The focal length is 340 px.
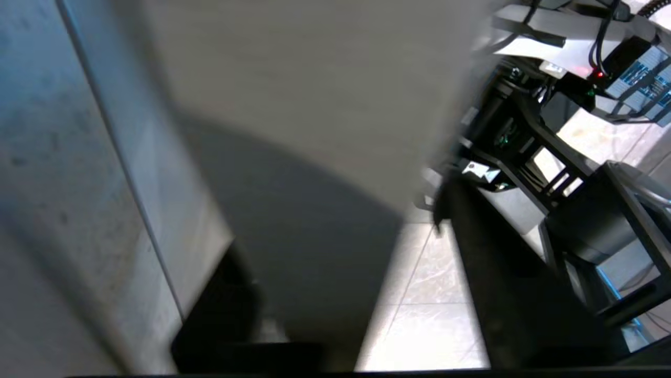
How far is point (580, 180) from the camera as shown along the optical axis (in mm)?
603

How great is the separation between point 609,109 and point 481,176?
0.279 meters

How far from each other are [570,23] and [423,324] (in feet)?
4.651

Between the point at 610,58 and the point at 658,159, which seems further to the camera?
the point at 658,159

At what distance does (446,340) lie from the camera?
1760 millimetres

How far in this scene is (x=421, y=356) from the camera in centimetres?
187.1

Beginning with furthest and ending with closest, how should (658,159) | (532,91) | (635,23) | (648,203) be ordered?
(658,159), (532,91), (635,23), (648,203)

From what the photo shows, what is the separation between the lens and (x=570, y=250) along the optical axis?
0.589 m

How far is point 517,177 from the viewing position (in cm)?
70.4

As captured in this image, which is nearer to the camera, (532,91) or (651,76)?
(651,76)

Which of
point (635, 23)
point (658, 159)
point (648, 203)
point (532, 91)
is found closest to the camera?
point (648, 203)

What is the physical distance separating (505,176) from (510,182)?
0.030 metres

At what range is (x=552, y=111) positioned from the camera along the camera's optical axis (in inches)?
32.18

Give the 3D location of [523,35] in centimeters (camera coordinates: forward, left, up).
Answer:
(57.7, -32.5, 26.5)

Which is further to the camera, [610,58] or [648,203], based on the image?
[610,58]

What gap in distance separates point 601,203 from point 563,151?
0.401 ft

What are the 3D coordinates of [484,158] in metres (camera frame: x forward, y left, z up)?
(0.766, -0.340, 0.069)

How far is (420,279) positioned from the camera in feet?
4.566

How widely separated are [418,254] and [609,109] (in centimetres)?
77.7

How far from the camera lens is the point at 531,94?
73.0cm

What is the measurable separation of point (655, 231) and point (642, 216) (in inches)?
1.14

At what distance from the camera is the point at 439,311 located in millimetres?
1568

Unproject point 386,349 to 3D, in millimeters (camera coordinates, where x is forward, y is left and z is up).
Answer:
(1795, -270, -859)
